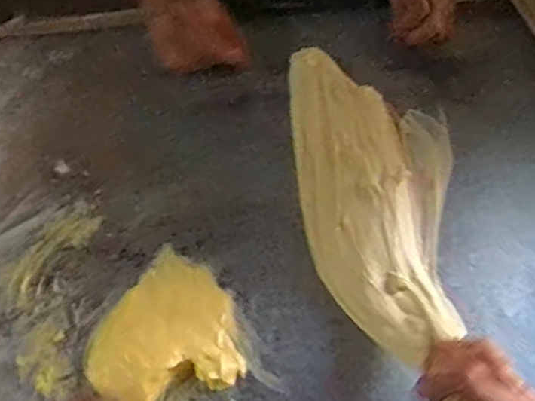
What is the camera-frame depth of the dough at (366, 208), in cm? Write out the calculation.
Edges: (305, 48), (419, 369)
Actual size across the view ~ 33.8 cm
Size in pixels = sqrt((419 - 305)**2 + (369 - 48)**2) = 341 px
Focal length ~ 590 px
Distance from the camera = focal length * actual size / size in pixels = 590 * 33.8 / 341 = 58.5 cm
